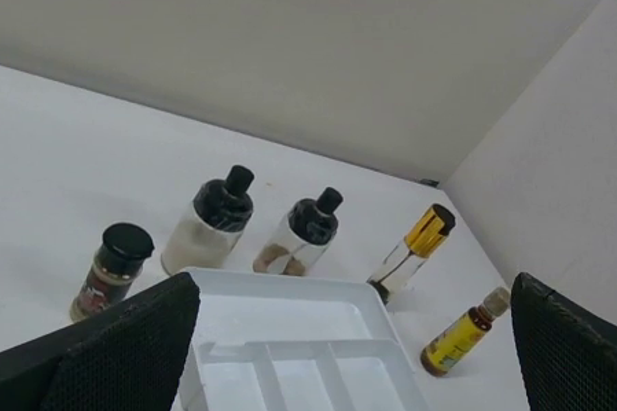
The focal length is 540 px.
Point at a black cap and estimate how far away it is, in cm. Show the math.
Pixel: (127, 248)
Edge pixels: (119, 273), (133, 224)
Size in pixels = √((133 - 119)² + (273 - 224)²) = 51 px
True size ≈ 4.2 cm
Depth = focal length × true size / size in pixels = 540 × 4.2 / 51 = 44.5 cm
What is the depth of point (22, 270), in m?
0.48
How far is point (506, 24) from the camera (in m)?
0.96
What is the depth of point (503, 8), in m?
0.93
